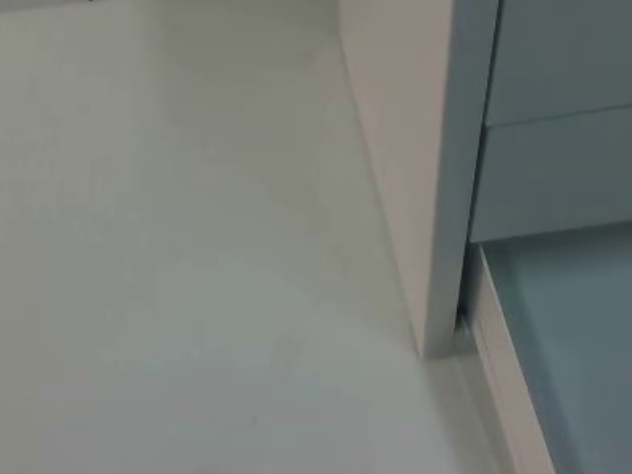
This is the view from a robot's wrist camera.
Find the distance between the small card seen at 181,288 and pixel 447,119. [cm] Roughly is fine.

Not in view

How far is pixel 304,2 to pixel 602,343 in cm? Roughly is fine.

32

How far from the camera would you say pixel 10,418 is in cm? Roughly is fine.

51

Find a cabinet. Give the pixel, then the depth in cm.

398,113, 47 cm

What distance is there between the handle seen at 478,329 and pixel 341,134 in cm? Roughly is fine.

Not in view

